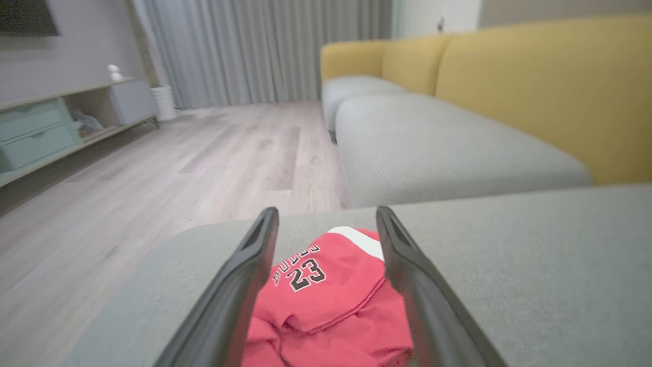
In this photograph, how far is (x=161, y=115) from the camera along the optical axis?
105.94 inches

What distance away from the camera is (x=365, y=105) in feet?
3.906

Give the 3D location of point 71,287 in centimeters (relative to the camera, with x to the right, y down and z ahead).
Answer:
(-83.1, 30.5, 77.0)

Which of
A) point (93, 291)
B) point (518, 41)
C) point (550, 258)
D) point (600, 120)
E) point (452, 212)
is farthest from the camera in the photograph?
point (518, 41)

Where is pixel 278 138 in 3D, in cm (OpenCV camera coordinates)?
(-38.0, -44.5, 198.9)

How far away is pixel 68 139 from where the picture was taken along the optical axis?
1518 millimetres

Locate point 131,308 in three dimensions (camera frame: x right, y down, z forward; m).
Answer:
(-0.223, 0.131, 0.277)

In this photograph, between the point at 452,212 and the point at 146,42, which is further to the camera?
the point at 146,42

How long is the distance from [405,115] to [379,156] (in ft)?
1.157

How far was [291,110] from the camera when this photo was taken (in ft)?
9.577

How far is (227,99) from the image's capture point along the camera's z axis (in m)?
3.395

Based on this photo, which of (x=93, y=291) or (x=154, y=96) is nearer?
(x=93, y=291)

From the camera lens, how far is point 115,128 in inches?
77.02

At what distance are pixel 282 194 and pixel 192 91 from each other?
9.748 feet

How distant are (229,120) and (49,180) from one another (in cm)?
154.2

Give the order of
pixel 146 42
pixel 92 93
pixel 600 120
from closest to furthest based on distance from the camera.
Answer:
pixel 600 120 → pixel 92 93 → pixel 146 42

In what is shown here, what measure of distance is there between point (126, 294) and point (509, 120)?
1178 millimetres

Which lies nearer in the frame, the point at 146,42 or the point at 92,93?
the point at 92,93

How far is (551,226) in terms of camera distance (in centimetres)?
33.1

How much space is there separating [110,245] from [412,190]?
1.123m

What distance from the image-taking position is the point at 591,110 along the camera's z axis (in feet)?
2.017

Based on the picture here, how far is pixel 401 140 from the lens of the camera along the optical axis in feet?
2.384

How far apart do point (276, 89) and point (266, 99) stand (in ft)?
0.656
